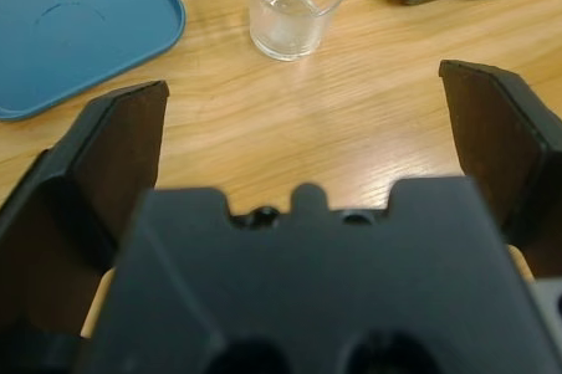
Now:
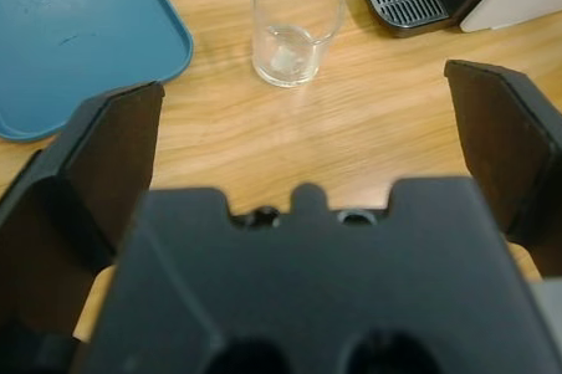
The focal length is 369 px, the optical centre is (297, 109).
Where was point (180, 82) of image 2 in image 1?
[173, 55]
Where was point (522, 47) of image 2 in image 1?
[542, 15]
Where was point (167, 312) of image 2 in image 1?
on the gripper
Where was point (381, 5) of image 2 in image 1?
out of view
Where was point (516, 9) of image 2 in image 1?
out of view
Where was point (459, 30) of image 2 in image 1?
out of view
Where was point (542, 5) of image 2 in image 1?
out of view
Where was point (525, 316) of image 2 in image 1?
on the gripper
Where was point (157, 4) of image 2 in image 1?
out of view
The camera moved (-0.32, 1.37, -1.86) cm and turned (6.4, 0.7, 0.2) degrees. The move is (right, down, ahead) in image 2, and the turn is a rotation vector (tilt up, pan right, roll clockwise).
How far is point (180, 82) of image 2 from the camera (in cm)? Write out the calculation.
Same point in image 1: (173, 55)
Lens distortion: small
Without the rotation = (173, 55) rotated by (-6.4, -0.7, -0.2) degrees = (169, 97)
Shift in y = 97 - 82 = 15 px
Pixels from centre = 97 - 109 = -12 px
Depth = (focal length * move down - pixels from centre * move ahead) / shift = (369 * 1.37 - (-12) * (-1.86)) / 15 = (505.53 - 22.32) / 15 = 483.21 / 15 = 32.2 cm
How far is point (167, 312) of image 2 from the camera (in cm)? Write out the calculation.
Same point in image 1: it moves with the camera, so can't triangulate
Depth by eye ≈ 4.3 cm
